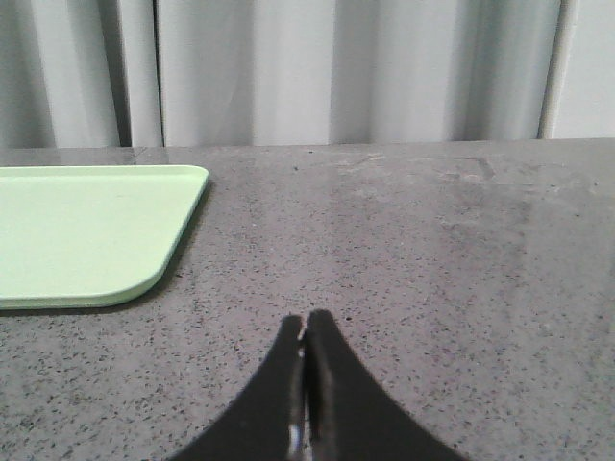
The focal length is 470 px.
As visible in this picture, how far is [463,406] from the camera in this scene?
219 millimetres

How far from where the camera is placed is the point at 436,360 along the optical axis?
0.812ft

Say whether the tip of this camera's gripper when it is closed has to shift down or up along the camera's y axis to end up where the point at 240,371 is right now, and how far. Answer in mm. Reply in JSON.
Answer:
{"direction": "down", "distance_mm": 45}

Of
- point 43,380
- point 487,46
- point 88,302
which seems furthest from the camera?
point 487,46

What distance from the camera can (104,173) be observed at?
521 millimetres

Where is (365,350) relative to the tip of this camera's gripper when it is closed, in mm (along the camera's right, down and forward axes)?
(30, 39, 139)

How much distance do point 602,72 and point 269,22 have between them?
0.440 metres

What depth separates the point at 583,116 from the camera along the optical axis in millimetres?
653

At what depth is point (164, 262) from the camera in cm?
32.1

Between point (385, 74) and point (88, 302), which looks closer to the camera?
point (88, 302)

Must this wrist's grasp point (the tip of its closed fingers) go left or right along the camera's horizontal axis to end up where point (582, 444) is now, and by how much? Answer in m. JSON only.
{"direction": "right", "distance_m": 0.114}

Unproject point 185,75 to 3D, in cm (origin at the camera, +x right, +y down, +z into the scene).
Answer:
(-15.5, -18.8, 62.0)

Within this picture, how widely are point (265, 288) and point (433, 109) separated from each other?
43.9 cm

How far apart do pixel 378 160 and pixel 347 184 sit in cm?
10.1

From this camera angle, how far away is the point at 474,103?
655 mm

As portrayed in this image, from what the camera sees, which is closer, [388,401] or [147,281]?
[388,401]

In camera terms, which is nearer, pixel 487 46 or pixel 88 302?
pixel 88 302

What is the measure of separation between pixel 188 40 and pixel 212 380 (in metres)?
0.488

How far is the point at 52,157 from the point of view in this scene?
613 mm

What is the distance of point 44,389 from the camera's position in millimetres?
231

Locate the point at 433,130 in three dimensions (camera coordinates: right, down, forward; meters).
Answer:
(0.180, -0.124, 0.661)

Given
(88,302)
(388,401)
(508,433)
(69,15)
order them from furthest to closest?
1. (69,15)
2. (88,302)
3. (508,433)
4. (388,401)

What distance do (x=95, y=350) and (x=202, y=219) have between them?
0.584 ft

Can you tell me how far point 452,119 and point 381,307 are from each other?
1.447ft

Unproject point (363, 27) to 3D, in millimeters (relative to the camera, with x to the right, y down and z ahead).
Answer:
(75, -242, 601)

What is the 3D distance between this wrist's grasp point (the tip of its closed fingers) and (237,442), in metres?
0.053

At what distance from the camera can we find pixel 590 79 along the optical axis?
0.631 meters
